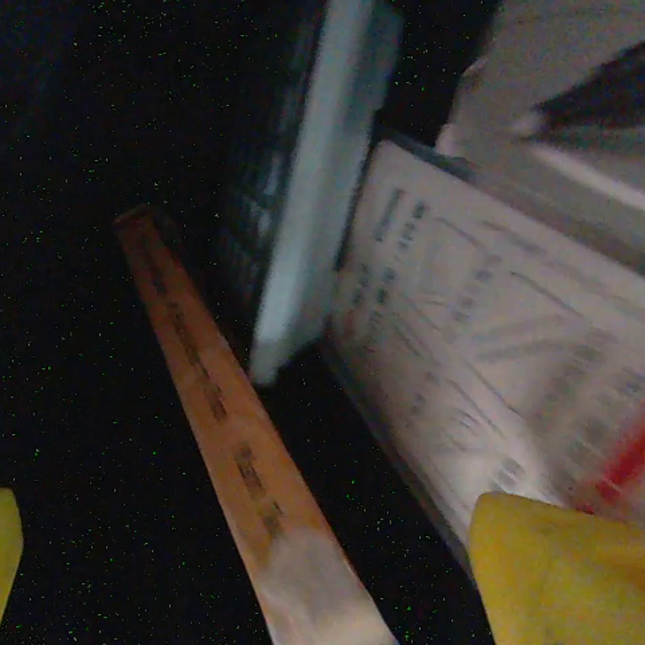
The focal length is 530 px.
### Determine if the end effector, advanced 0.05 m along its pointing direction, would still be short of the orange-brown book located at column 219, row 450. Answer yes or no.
no

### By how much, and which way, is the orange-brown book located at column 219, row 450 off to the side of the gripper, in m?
0.006 m left

